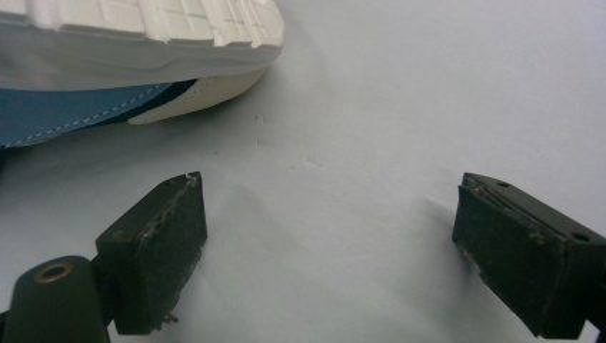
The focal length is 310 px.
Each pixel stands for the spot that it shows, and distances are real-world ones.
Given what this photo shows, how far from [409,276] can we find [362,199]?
0.095ft

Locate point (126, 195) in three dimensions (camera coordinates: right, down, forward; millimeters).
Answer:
(-59, 8, 104)

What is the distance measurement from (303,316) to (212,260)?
0.111 feet

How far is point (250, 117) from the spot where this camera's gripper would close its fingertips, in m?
0.043

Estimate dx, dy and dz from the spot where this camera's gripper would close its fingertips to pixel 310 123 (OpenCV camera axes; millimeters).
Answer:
(-5, -25, 11)

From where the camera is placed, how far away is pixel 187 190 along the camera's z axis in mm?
80

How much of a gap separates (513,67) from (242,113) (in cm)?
12.0

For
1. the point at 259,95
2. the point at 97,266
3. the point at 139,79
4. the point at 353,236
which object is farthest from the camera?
the point at 259,95

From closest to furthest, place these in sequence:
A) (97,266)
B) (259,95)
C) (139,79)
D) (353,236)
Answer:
(97,266)
(139,79)
(353,236)
(259,95)

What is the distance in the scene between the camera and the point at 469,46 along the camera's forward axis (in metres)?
0.143

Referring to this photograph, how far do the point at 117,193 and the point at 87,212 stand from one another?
1.2cm

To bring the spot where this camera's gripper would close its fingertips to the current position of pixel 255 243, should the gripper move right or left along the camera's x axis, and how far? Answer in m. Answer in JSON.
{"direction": "left", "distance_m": 0.024}

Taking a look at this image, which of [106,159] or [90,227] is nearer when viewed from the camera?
[90,227]

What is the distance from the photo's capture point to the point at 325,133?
121 mm

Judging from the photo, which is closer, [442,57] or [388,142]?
[388,142]

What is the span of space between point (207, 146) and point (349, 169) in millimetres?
55

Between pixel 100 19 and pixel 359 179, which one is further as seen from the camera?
pixel 359 179

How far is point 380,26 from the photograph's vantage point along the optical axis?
0.150 meters

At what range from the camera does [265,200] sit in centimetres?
10.9

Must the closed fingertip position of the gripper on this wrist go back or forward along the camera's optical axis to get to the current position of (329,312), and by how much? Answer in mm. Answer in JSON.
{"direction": "back", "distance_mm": 20}

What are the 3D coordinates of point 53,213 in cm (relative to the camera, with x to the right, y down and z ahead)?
(-8.7, 1.5, 10.8)

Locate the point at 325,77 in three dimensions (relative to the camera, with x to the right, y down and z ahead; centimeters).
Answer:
(1.0, -4.0, 13.5)

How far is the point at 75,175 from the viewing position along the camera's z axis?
0.115 meters

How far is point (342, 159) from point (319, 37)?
0.218ft

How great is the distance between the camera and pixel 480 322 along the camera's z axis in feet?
0.297

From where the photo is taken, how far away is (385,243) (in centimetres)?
10.2

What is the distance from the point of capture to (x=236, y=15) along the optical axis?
9.2cm
